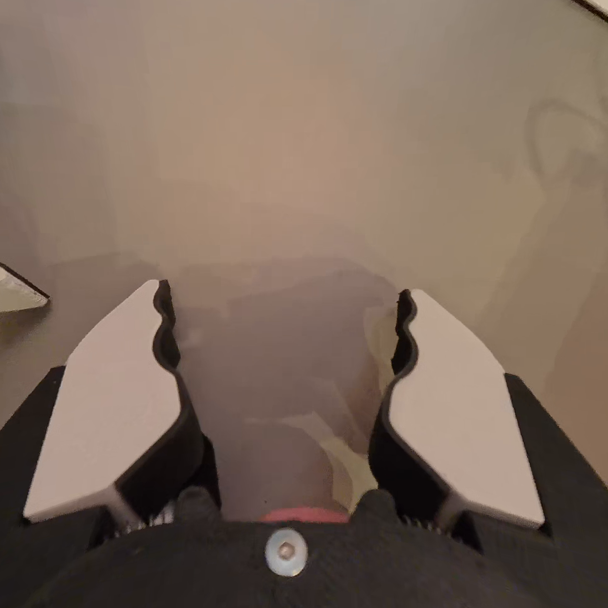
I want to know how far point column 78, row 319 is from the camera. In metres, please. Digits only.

0.133

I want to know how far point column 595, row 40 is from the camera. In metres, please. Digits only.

0.190

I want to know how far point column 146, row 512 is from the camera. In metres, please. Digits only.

0.065

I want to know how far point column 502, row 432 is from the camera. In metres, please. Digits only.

0.073

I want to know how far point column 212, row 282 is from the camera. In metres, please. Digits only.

0.142

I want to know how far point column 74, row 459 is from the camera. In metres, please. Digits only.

0.062

